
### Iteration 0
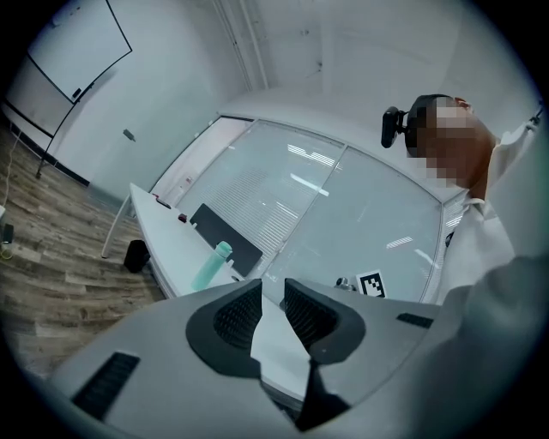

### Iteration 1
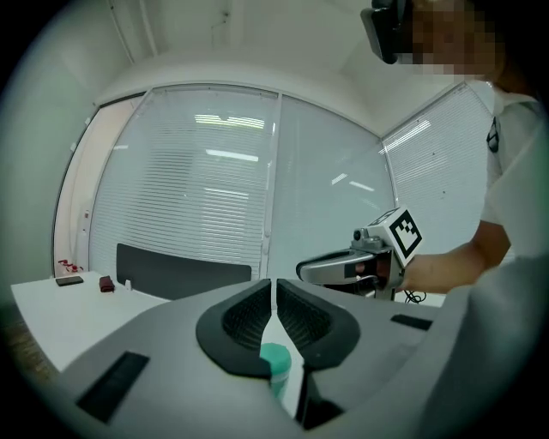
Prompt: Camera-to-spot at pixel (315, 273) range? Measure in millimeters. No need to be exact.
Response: 154 mm

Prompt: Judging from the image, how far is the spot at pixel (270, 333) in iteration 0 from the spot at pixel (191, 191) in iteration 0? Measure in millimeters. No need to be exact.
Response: 1568 mm

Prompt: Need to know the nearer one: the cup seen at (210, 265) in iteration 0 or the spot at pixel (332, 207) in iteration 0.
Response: the cup seen at (210, 265) in iteration 0

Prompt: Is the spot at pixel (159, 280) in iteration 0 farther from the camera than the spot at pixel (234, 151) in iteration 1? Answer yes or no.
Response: no

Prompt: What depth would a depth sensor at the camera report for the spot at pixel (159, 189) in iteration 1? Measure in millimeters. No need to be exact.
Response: 609 mm

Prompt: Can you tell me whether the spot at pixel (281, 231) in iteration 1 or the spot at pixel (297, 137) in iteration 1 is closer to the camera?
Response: the spot at pixel (281, 231) in iteration 1

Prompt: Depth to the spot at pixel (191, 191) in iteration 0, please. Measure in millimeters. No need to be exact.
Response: 1385 mm

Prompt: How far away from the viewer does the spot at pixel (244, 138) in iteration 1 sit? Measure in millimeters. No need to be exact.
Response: 775 mm

